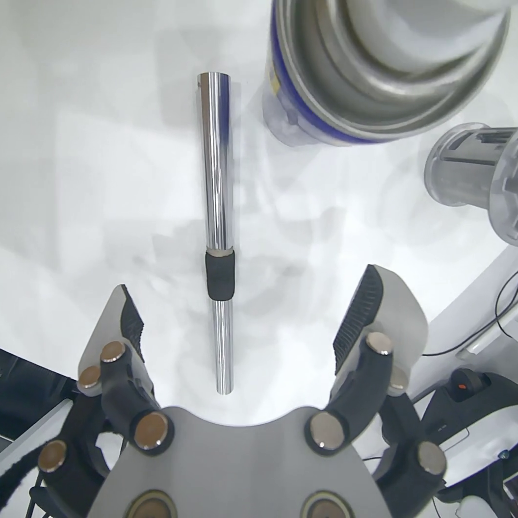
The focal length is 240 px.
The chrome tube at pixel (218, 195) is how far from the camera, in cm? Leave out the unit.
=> 13.5
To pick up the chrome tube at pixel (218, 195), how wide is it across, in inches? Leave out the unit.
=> 0.7
